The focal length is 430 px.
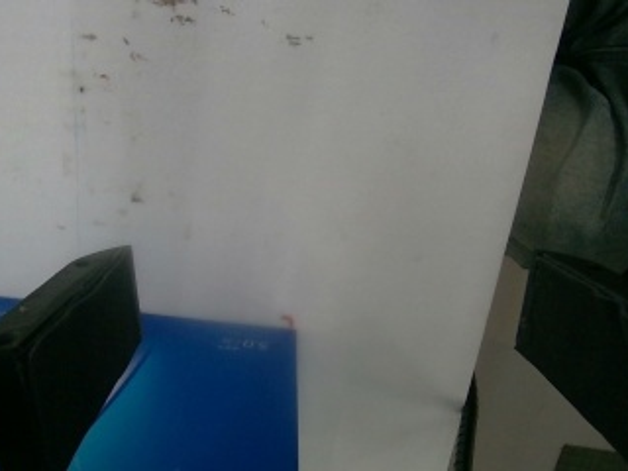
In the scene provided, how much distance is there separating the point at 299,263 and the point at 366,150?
0.090 m

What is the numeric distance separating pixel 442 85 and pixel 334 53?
71 mm

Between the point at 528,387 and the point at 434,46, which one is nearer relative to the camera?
the point at 434,46

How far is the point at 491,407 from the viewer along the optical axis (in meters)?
1.138

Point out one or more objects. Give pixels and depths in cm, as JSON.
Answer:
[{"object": "box", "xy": [193, 393], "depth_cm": 23.4}]

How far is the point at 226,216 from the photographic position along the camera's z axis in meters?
0.288

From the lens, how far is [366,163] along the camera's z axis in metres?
0.284

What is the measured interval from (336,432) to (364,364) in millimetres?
66

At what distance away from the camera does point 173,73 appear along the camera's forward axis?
261mm

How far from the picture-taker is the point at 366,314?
31.5 centimetres

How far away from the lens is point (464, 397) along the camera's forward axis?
34.1 cm

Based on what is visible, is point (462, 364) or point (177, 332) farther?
point (462, 364)

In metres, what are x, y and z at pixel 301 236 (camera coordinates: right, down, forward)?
(-0.009, 0.001, 0.296)

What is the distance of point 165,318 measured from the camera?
0.993ft

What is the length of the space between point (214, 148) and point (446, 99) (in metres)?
0.152

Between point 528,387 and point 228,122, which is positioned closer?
point 228,122

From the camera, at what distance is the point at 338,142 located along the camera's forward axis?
279 millimetres

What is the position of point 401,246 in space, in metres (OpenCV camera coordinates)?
(0.060, 0.007, 0.302)
